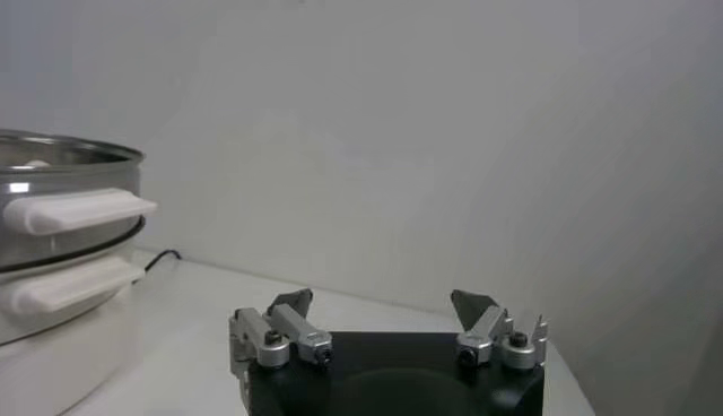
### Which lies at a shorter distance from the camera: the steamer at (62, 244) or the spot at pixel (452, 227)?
The steamer at (62, 244)

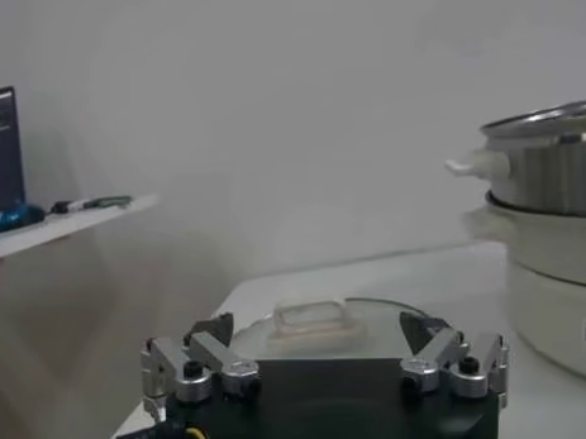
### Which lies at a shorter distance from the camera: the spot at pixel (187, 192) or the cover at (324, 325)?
The cover at (324, 325)

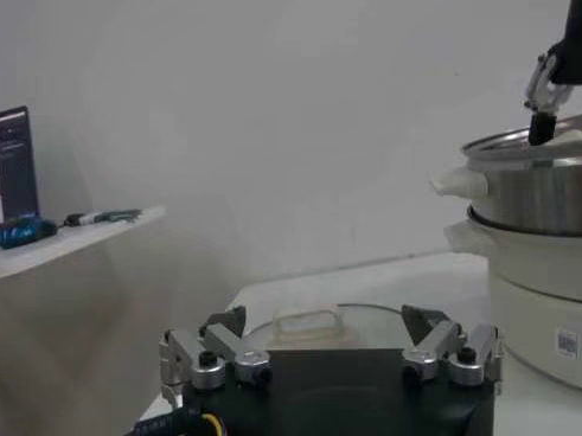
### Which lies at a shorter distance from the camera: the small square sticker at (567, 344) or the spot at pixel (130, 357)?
The small square sticker at (567, 344)

